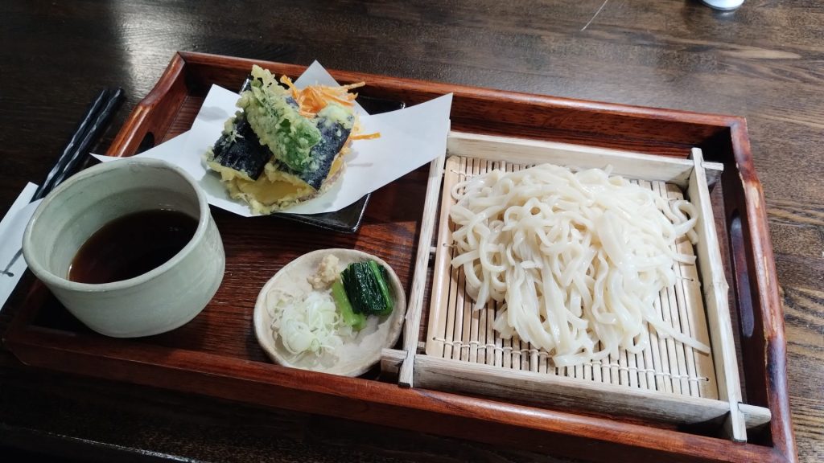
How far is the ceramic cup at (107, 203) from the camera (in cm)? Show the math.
Edges: (22, 247), (224, 247)
Actual size ≈ 10.7 cm
Apparent size = 224 − 22 = 202 px
Focal length ≈ 570 px
Depth = focal length × actual size ÷ apparent size = 570 × 10.7 ÷ 202 = 30.2 cm
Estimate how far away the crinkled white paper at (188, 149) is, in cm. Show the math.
Edges: (174, 163), (451, 95)
Actual size ≈ 21.1 cm
Apparent size = √((451 − 174)² + (163 − 95)²) = 285 px
Depth = focal length × actual size ÷ apparent size = 570 × 21.1 ÷ 285 = 42.2 cm
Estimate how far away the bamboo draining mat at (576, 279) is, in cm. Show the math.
Edges: (432, 280), (725, 280)
Actual size ≈ 17.6 cm
Apparent size = 725 − 432 = 293 px
Depth = focal length × actual size ÷ apparent size = 570 × 17.6 ÷ 293 = 34.2 cm
